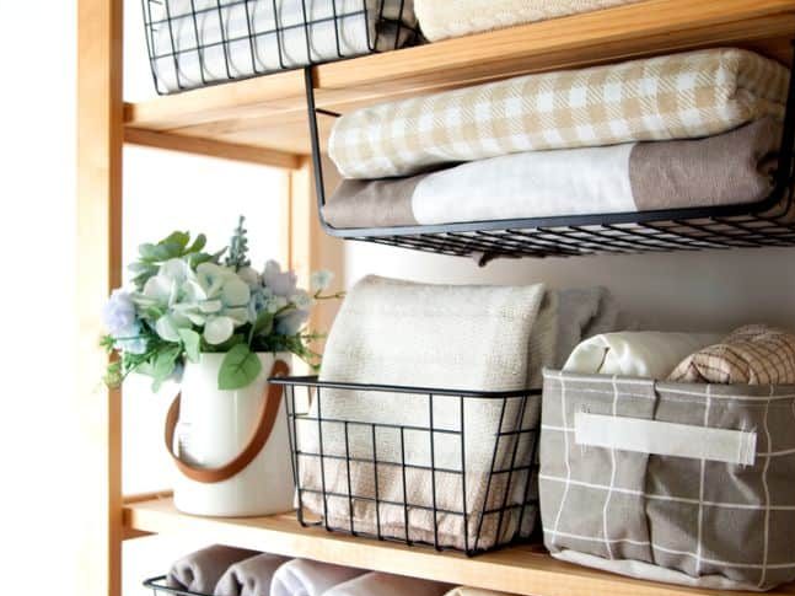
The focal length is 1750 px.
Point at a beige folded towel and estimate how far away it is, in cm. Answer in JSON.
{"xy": [759, 359], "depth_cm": 132.7}
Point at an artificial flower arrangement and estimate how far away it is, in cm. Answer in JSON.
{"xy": [207, 311], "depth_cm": 161.3}
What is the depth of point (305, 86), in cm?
155.3
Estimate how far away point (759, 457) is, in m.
1.293
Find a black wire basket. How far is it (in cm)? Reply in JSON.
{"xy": [414, 462], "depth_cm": 150.7}
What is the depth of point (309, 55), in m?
1.538
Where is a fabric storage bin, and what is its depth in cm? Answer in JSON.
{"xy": [687, 479], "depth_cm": 131.9}
